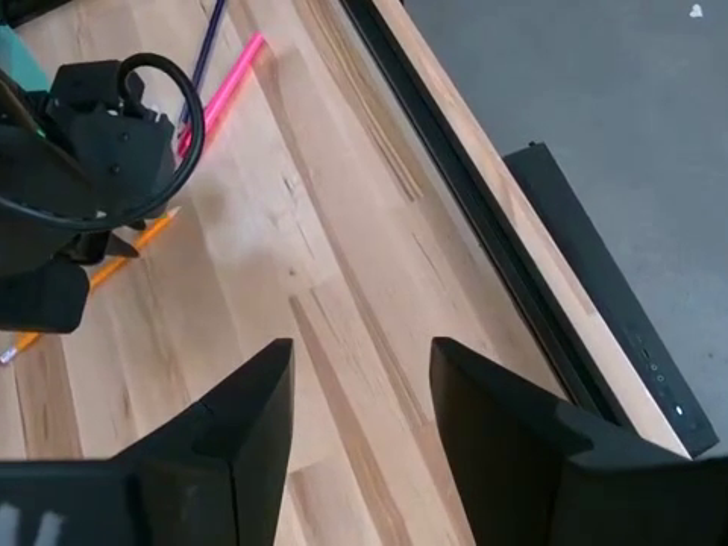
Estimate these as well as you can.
need to line up on the dark pen located at (203, 56), how much each way
(Unit: m) Return JSON. Positive means right and up.

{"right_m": -0.119, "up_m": 0.084}

How much more must the gripper move forward for its fingers to be level with the black frame rail located at (464, 196)? (Unit: m) Return JSON.

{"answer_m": 0.263}

What's the lateral misalignment of the pink pen located at (225, 84) relative to the jaws? (Unit: m) Return JSON. Count right as positive.

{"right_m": -0.096}

In the robot's wrist image, does the tool tip move up or down to aim at the pink pen located at (225, 84)? Return JSON.

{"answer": "up"}

In which lateral direction, left or right, does the black frame rail located at (464, 196) sit relative to the gripper? Return JSON.

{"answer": "right"}

Say the depth of the dark pen located at (203, 56). (Unit: m) Return JSON.

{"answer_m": 0.452}

